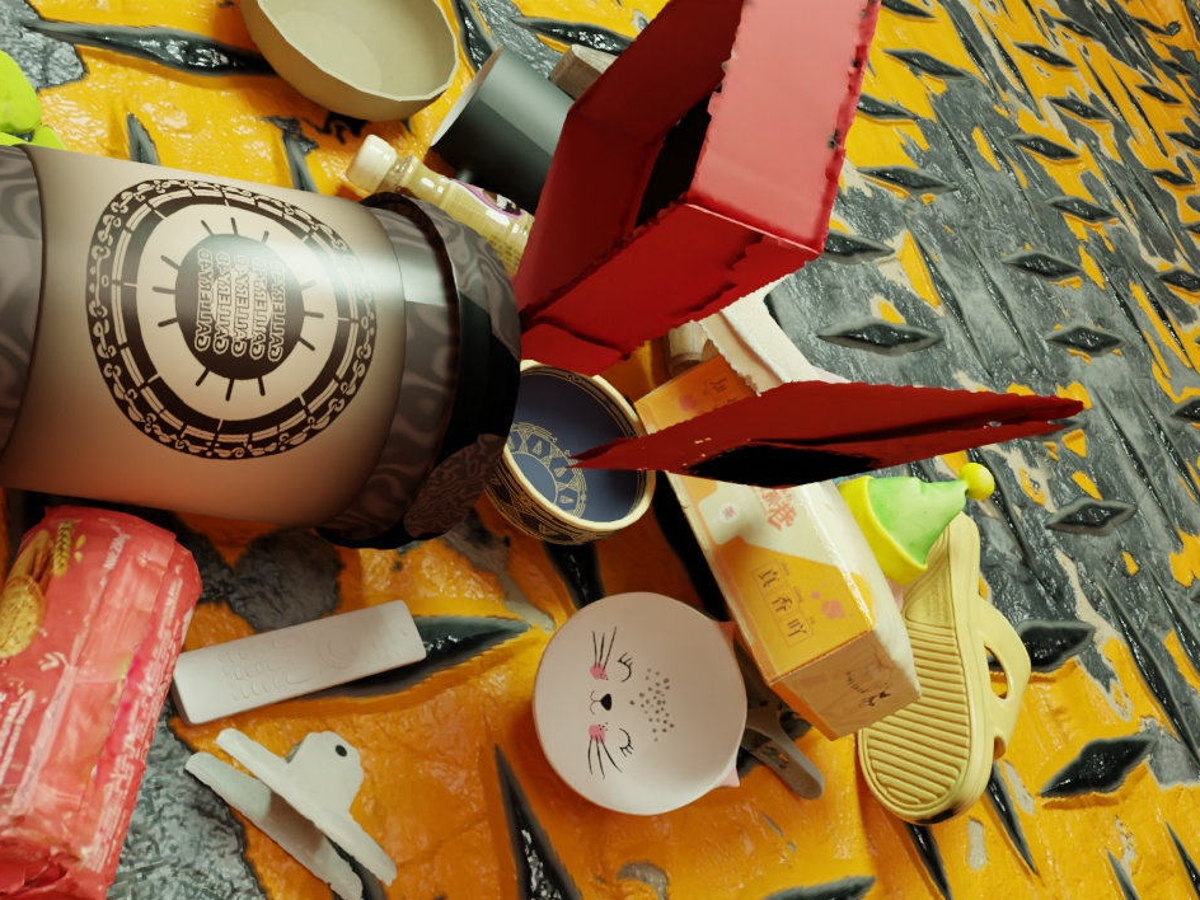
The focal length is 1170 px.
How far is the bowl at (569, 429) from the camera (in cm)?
68.7
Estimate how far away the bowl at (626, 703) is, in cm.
62.8
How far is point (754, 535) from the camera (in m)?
0.647
